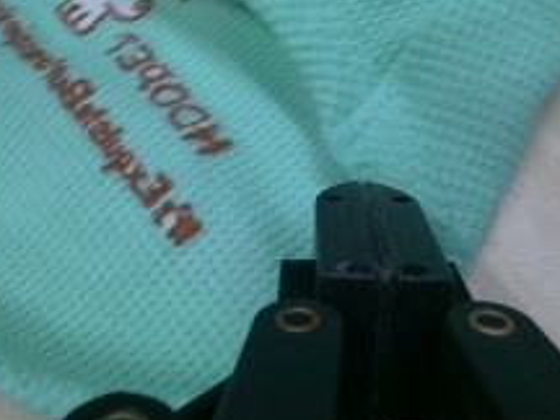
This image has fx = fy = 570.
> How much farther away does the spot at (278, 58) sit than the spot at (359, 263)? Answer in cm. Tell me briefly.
About 4 centimetres.
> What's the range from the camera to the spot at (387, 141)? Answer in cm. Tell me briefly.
Approximately 10 centimetres.
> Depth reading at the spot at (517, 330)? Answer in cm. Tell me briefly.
Around 7 centimetres.
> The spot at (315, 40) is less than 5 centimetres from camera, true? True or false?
false
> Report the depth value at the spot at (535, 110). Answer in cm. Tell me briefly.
10 centimetres from the camera.
